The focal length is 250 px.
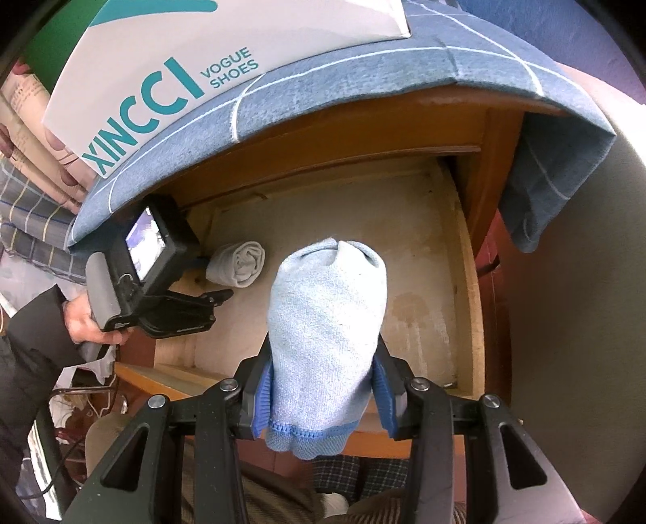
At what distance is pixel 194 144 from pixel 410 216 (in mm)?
250

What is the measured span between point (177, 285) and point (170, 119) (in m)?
0.238

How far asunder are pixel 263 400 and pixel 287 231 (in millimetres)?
277

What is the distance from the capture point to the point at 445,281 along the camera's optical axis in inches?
9.49

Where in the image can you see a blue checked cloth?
[363,69]

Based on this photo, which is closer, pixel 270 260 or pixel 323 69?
pixel 323 69

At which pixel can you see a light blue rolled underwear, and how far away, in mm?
(327, 323), 85 mm

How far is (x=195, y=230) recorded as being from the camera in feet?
1.126

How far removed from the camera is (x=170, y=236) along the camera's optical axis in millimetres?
169

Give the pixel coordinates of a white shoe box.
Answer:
[194, 61]

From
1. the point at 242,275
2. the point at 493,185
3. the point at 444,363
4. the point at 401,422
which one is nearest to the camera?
the point at 401,422

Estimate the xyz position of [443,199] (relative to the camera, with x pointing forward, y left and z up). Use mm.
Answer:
(230, -126, 77)

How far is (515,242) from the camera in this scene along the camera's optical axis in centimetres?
18.2

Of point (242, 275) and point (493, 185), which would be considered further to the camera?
point (242, 275)

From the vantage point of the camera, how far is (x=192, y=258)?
18.3 centimetres

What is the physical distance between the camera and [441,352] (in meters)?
0.217

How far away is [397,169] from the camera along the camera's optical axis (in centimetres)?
30.1

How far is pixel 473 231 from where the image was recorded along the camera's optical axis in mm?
226

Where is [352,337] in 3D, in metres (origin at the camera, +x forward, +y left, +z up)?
(0.085, -0.010, -0.023)

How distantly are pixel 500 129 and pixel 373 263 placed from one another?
0.131 meters
